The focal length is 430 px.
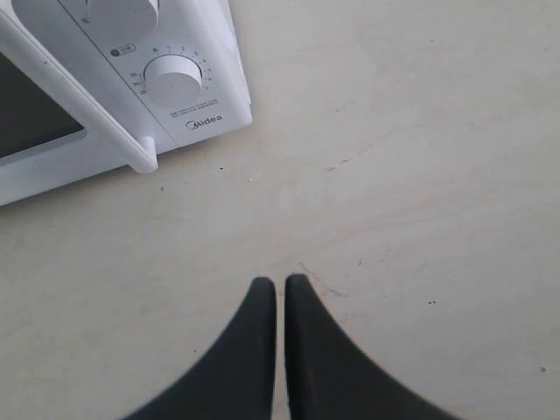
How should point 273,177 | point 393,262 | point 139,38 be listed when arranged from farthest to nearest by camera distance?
point 273,177 > point 393,262 > point 139,38

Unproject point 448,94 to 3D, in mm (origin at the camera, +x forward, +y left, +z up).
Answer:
(418, -163, 95)

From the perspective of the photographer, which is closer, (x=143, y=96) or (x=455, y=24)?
(x=143, y=96)

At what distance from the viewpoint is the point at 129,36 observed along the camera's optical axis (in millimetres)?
303

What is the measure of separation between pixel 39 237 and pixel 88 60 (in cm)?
22.8

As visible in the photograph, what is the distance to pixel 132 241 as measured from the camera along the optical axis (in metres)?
0.432

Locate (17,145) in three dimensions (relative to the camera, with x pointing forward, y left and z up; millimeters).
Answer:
(413, 248, 44)

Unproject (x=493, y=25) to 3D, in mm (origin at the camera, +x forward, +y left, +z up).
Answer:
(441, -217, 169)

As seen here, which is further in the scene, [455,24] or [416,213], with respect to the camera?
[455,24]

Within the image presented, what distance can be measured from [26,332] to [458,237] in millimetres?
403

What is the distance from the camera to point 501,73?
413 mm

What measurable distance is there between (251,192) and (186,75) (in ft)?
0.433

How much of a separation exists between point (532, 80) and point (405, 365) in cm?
28.2

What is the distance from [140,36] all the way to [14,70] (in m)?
0.111

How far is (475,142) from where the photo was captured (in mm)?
388

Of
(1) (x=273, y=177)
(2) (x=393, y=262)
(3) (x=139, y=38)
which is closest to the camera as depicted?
(3) (x=139, y=38)

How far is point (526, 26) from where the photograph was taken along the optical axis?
43.0 centimetres

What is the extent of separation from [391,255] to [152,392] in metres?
0.228

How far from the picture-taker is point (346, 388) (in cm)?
6.6

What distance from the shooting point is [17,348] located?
0.410 meters

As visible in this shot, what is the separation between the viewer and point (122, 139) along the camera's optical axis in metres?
0.368

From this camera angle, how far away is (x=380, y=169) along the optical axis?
1.310 ft

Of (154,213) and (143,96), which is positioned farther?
(154,213)
